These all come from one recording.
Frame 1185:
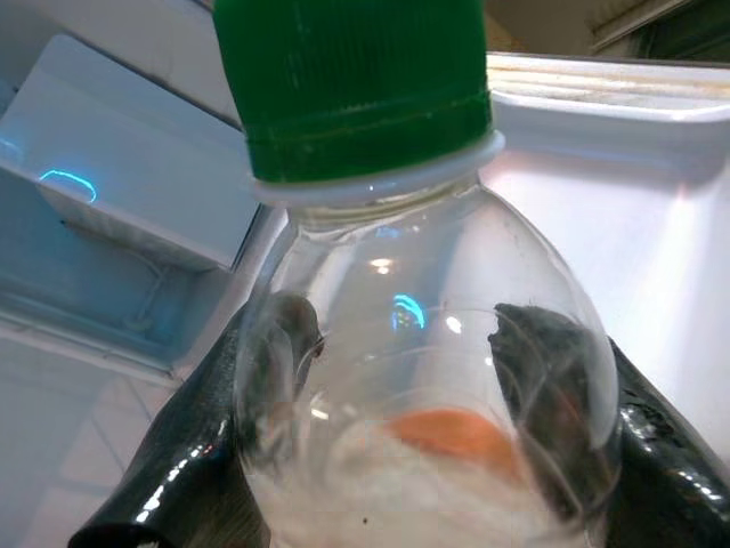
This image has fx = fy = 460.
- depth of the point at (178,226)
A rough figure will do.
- 33 centimeters
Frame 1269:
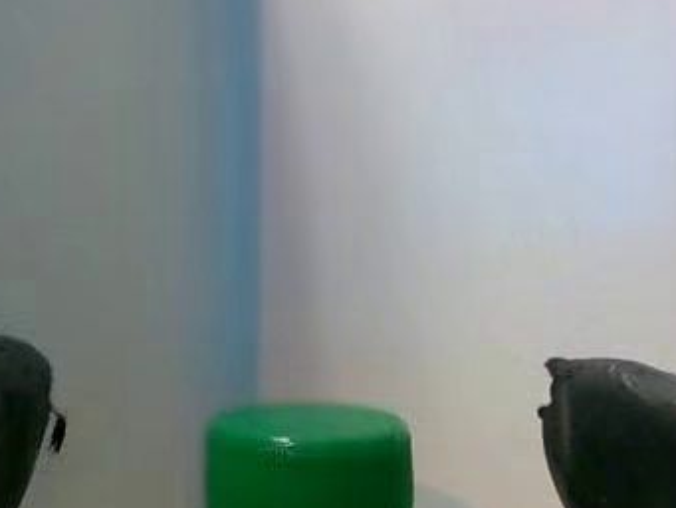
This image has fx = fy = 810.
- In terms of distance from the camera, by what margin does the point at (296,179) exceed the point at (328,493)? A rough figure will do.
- 6 centimeters
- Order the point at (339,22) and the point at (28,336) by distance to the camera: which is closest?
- the point at (28,336)
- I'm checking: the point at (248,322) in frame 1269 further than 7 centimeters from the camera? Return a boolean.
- true
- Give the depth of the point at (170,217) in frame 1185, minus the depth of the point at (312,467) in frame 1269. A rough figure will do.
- 24 centimeters
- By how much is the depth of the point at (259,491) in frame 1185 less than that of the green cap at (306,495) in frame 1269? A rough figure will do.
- 2 centimeters
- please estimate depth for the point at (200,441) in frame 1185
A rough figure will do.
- 6 centimeters
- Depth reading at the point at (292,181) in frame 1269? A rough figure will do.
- 15 centimeters
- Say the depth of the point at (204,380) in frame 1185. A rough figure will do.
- 7 centimeters
